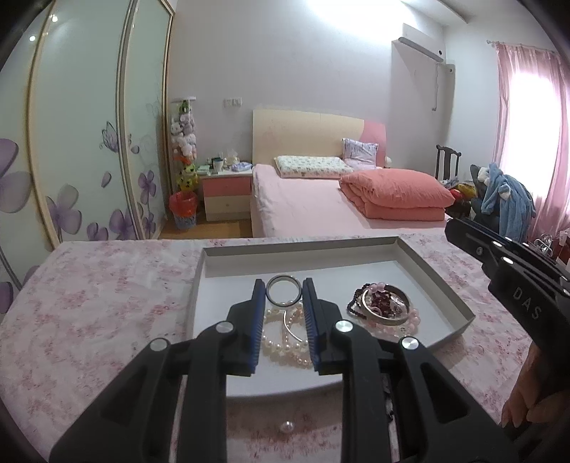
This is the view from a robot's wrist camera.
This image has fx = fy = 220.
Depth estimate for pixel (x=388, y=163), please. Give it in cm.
Estimated at 223.9 cm.
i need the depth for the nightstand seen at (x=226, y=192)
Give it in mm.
Roughly 1877 mm from the viewpoint.
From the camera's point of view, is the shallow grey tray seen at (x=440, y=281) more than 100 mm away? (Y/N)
Y.
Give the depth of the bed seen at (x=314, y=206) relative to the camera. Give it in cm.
I'd estimate 130.0 cm.
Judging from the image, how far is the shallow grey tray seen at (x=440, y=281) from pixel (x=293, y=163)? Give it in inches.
I'd say 67.6 in.
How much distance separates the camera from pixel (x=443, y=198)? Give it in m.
About 1.145 m from the camera.
